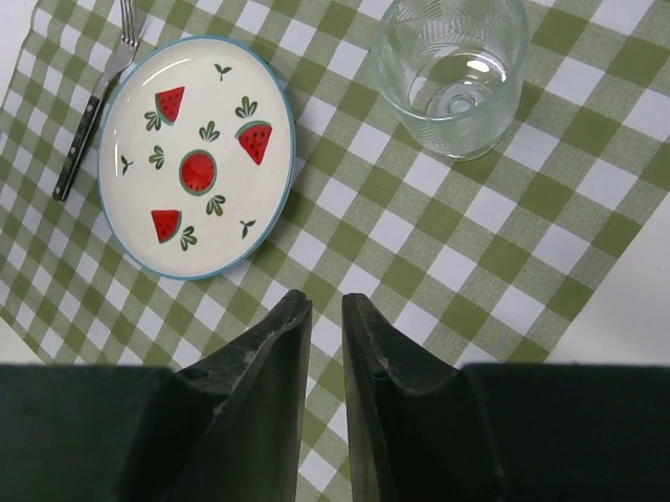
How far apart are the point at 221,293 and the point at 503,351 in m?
0.23

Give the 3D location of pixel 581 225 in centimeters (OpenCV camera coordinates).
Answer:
(15.7, -1.4, 25.7)

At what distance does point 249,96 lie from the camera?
0.34 meters

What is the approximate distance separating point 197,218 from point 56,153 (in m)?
0.21

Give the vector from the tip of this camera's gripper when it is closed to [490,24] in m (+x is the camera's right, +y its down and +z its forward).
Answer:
(0.081, -0.129, 0.052)

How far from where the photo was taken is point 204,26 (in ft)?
1.19

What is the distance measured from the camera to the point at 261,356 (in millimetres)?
84

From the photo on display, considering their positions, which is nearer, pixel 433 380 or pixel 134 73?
pixel 433 380

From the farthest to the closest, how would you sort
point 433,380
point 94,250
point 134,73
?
1. point 94,250
2. point 134,73
3. point 433,380

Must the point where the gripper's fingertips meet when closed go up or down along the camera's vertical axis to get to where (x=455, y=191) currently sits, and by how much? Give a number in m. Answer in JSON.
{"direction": "up", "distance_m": 0.057}

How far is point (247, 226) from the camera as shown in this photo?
0.34 m

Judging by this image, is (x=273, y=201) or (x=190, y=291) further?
(x=190, y=291)

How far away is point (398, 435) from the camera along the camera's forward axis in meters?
0.05

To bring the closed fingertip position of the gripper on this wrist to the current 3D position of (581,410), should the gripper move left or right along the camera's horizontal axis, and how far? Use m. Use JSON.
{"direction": "right", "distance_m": 0.022}

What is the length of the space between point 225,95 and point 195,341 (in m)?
0.21

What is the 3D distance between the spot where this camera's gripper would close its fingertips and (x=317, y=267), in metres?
0.17

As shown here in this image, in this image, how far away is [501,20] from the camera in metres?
0.19

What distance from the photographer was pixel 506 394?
0.03 metres

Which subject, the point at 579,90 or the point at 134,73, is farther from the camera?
the point at 134,73

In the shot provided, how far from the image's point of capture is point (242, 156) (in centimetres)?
33.9

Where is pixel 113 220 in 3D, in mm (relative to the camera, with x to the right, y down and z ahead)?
(-203, -26, 379)

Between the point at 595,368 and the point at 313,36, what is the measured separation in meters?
0.34

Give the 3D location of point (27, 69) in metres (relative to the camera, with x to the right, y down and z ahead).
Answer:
(-0.337, -0.197, 0.450)

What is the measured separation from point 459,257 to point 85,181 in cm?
37.2

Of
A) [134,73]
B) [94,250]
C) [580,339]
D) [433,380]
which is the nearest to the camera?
[433,380]

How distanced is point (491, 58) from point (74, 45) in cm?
41.8

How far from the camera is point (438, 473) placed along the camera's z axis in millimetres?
38
